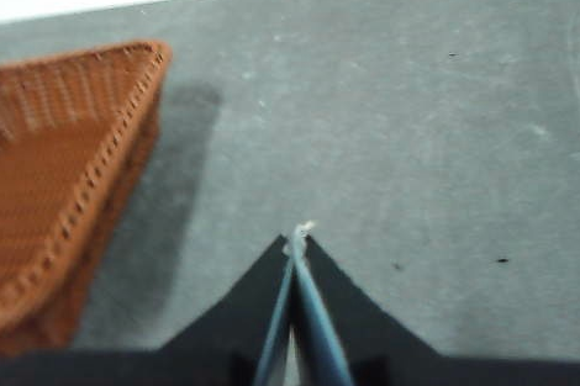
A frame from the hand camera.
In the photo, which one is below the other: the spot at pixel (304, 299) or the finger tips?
The spot at pixel (304, 299).
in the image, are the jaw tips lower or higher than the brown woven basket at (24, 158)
Lower.
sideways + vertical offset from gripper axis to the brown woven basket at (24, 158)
219 mm left, then 103 mm down.
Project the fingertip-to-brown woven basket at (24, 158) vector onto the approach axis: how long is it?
~293 mm.
